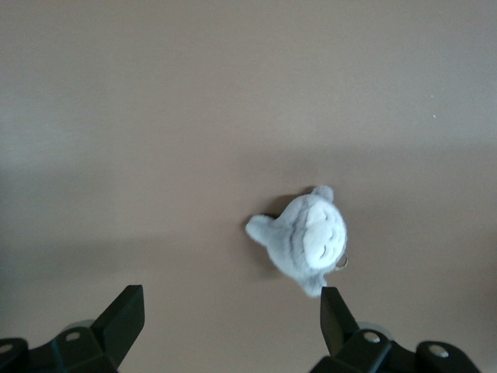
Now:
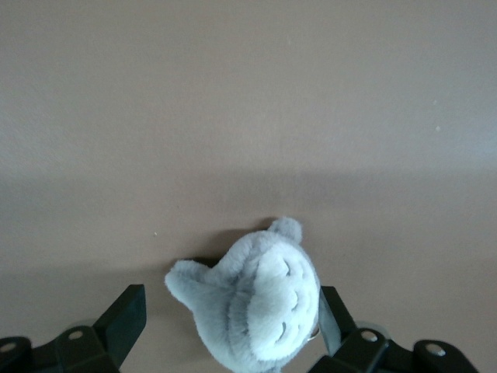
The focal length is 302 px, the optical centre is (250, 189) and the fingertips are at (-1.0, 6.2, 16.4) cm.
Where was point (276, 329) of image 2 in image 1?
[320, 250]
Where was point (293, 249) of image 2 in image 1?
[328, 204]
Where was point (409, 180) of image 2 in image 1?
[412, 156]
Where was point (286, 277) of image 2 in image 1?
[325, 220]
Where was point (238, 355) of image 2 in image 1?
[299, 264]
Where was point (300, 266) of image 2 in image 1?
[333, 214]
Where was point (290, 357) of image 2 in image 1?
[328, 268]
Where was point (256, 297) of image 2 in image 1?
[308, 232]
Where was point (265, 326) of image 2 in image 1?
[314, 248]
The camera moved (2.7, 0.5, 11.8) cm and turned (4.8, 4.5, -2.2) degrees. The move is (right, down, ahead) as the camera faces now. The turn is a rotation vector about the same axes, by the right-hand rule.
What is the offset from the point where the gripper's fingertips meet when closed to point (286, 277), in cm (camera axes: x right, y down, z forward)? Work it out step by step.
In image 1: (325, 220)
Lens distortion: small
Without the rotation = (325, 220) rotated by (-4.8, -4.5, 2.2) degrees = (299, 248)
Disparity in y = 248 - 277 = -29 px
Pixels from centre = 248 - 189 = 59 px
Depth = (focal length × move down - pixels from centre × move ahead) / disparity = (302 × 0.5 - 59 × 11.8) / (-29) = (151 - 696.2) / (-29) = -545.2 / (-29) = 18.8 cm
Right of the camera = (x - centre x) × depth / focal length = (286 - 250) × 18.8 / 302 = 2.2 cm
Down from the camera = (y - centre y) × depth / focal length = (277 - 189) × 18.8 / 302 = 5.5 cm
From the fingertips = (right, down, depth) - fingertips = (2.2, 5.5, 18.8) - (-1.0, 6.2, 16.4) = (3.2, -0.7, 2.4) cm
If I closed now, would that point be between the fingertips? no
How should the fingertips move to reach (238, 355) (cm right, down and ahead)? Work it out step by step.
In image 1: (299, 264)
Lens distortion: small
Without the rotation = (299, 264) rotated by (-4.8, -4.5, 2.2) degrees = (272, 292)
Disparity in y = 292 - 355 = -63 px
Pixels from centre = 292 - 189 = 103 px
Depth = (focal length × move down - pixels from centre × move ahead) / disparity = (302 × 0.5 - 103 × 11.8) / (-63) = (151 - 1215.4) / (-63) = -1064.4 / (-63) = 16.9 cm
Right of the camera = (x - centre x) × depth / focal length = (238 - 250) × 16.9 / 302 = -0.7 cm
Down from the camera = (y - centre y) × depth / focal length = (355 - 189) × 16.9 / 302 = 9.3 cm
From the fingertips = (right, down, depth) - fingertips = (-0.7, 9.3, 16.9) - (-1.0, 6.2, 16.4) = (0.3, 3.1, 0.5) cm
If I closed now, would that point be between the fingertips? no
